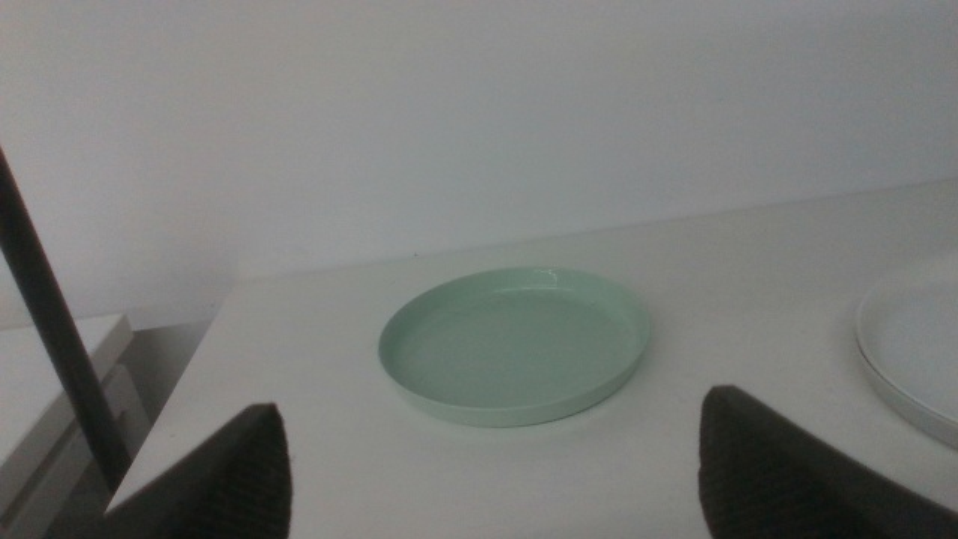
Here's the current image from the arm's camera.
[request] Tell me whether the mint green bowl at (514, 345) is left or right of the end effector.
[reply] Right, as far as I can tell.
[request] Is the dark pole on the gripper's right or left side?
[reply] Left, no doubt.
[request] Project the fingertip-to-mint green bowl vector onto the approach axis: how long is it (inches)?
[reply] 12.4 in from the fingertips.
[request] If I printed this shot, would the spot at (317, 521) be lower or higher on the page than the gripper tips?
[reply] The spot at (317, 521) is lower in the shot.
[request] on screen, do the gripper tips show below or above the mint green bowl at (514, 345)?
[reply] The gripper tips appear below the mint green bowl at (514, 345) in the image.
